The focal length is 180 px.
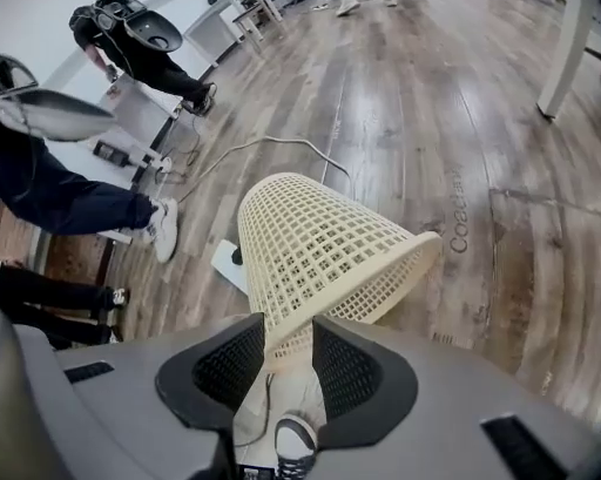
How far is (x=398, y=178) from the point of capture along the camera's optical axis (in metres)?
0.36

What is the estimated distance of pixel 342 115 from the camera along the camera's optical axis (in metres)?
0.48

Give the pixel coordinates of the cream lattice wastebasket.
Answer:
(324,255)

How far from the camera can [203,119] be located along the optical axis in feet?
3.47

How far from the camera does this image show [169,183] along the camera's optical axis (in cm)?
94.2

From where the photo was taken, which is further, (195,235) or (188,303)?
(195,235)

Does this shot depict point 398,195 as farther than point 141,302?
No

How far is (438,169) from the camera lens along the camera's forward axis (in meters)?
0.33

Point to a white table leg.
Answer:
(566, 33)

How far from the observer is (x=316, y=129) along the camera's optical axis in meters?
0.51

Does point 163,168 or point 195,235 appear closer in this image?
point 195,235

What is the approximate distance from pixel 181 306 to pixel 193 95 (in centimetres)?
143.9

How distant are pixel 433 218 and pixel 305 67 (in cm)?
96.1

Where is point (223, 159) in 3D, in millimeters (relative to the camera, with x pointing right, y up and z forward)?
(-350, 369, 710)

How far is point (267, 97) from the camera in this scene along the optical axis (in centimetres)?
72.8

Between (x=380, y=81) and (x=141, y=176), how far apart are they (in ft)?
7.46

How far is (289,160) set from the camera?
1.728 feet

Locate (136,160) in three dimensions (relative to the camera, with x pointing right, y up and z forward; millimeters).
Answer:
(-1737, 826, 1312)

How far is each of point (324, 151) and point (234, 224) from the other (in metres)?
0.37
